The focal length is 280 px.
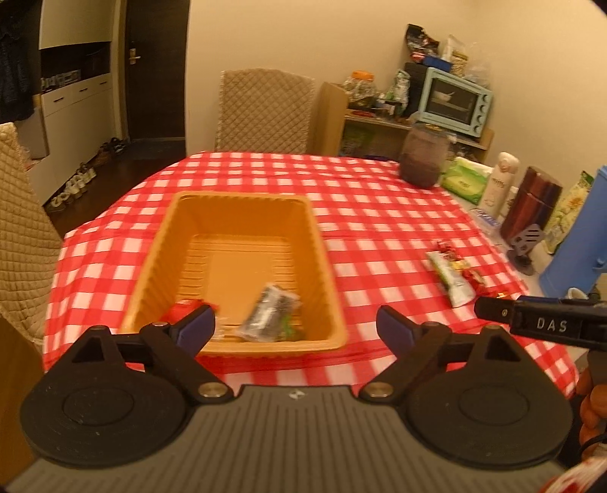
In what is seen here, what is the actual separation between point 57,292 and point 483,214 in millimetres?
917

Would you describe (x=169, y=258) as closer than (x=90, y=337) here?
No

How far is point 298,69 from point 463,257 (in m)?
1.280

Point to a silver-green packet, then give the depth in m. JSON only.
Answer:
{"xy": [453, 279], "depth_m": 0.402}

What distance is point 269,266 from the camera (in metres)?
0.412

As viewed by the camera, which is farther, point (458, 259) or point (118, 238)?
point (458, 259)

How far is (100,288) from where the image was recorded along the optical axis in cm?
32.6

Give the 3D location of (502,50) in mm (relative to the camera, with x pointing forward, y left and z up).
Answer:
(952, -1129, 1031)

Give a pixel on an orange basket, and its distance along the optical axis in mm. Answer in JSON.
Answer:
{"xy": [243, 212], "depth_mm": 443}

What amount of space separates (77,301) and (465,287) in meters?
0.585

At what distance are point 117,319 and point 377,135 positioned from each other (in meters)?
1.629

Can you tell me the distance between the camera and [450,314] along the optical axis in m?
0.371

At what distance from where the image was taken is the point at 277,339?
29.5cm

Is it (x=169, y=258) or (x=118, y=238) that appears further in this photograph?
(x=118, y=238)

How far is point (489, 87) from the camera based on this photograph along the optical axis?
114.7cm

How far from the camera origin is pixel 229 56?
4.001 ft

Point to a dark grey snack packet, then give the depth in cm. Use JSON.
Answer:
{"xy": [268, 313], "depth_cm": 31.5}

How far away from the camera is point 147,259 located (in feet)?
0.983

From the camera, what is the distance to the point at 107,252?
0.377 meters

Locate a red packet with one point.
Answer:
(184, 309)

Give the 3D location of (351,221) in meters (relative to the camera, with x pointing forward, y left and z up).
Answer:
(0.536, -0.107, 0.035)
